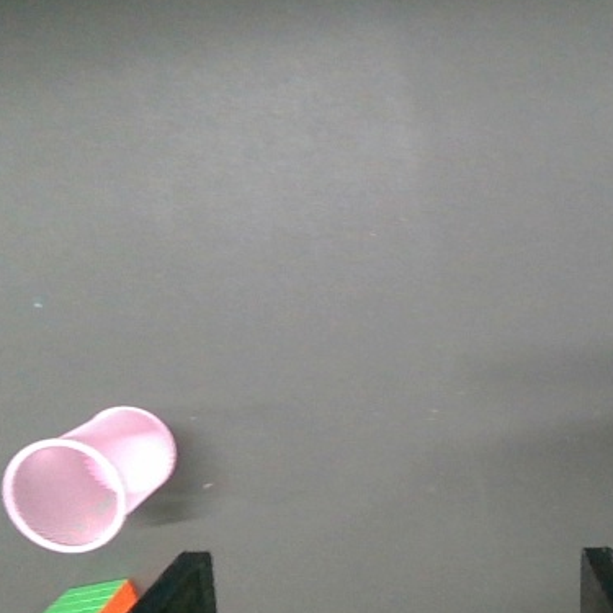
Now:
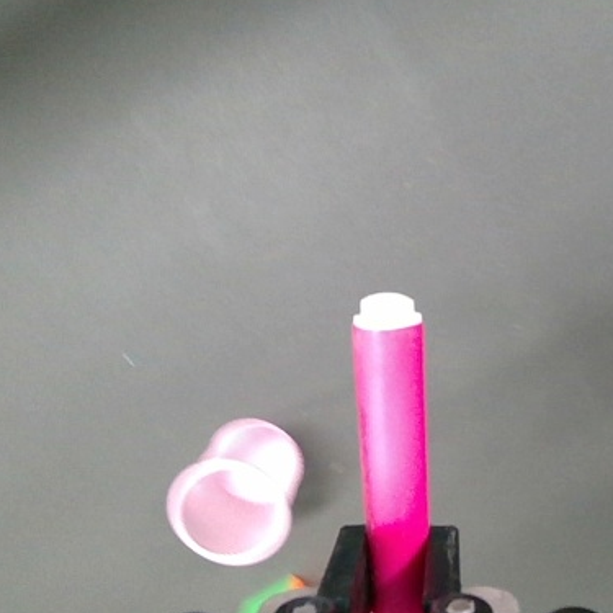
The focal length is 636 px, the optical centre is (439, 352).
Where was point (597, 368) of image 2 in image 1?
[501, 481]
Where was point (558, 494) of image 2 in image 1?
[420, 592]
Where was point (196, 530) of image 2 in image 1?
[26, 508]
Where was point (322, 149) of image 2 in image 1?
[301, 170]
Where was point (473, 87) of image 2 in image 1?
[468, 163]
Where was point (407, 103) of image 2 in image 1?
[399, 156]
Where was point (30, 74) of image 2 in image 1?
out of view
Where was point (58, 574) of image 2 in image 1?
out of view
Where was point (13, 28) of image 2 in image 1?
out of view
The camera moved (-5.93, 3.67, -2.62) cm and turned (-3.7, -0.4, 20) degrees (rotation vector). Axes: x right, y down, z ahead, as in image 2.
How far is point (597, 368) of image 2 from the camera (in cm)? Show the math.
Match in image 1: (501, 481)
Lens distortion: small
Corrected for the turn = (501, 481) rotated by (3.7, 0.4, -20) degrees = (538, 410)
Parallax in x = 538 - 597 = -59 px
Pixels from centre = 538 - 439 = 99 px
Depth = (focal length * move right - pixels from centre * move ahead) / parallax = (636 * (-5.93) - 99 * (-2.62)) / (-59) = (-3771.48 - (-259.38)) / (-59) = -3512.1 / (-59) = 59.5 cm
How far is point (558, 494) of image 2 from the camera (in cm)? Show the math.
Match in image 1: (420, 592)
Lens distortion: small
Corrected for the turn = (420, 592) rotated by (3.7, 0.4, -20) degrees = (499, 538)
Parallax in x = 499 - 558 = -59 px
Pixels from centre = 499 - 439 = 60 px
Depth = (focal length * move right - pixels from centre * move ahead) / parallax = (636 * (-5.93) - 60 * (-2.62)) / (-59) = (-3771.48 - (-157.2)) / (-59) = -3614.28 / (-59) = 61.3 cm
